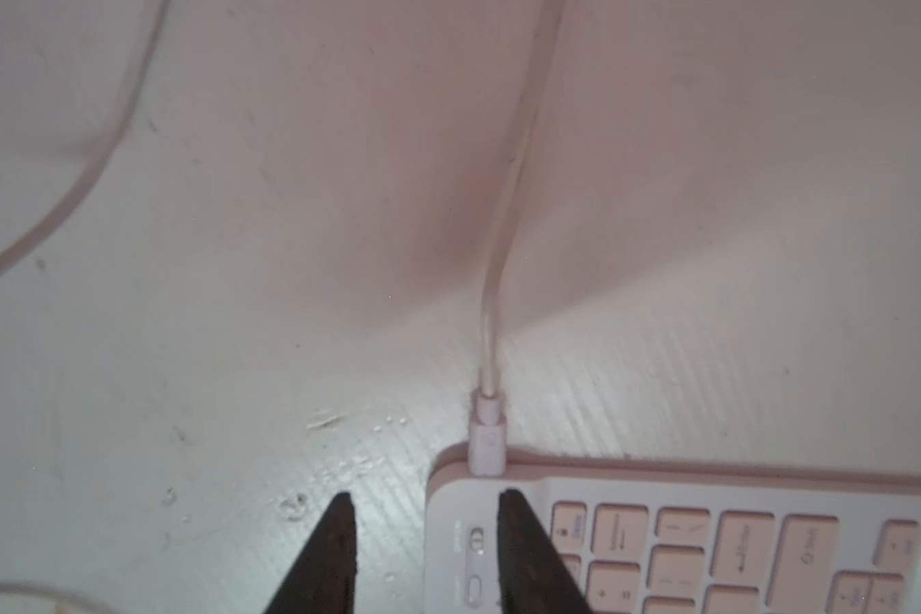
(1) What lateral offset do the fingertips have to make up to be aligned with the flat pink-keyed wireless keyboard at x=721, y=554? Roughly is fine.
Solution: right: 8cm
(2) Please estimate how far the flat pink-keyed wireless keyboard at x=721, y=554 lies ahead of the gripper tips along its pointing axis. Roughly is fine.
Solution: 2cm
